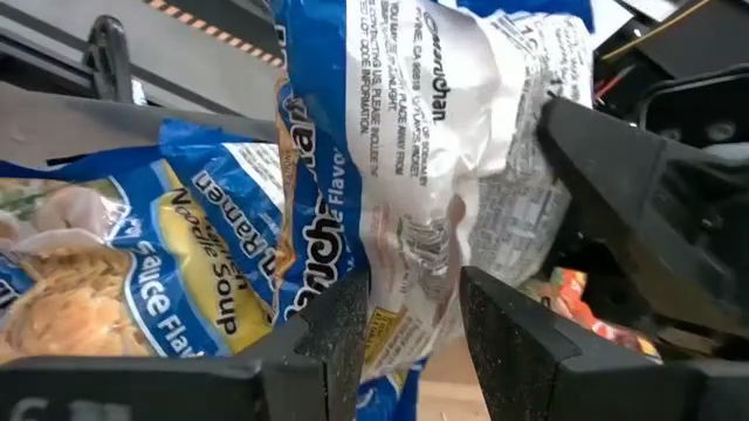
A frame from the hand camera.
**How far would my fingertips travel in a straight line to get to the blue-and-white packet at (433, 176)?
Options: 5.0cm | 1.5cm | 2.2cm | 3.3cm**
3.3cm

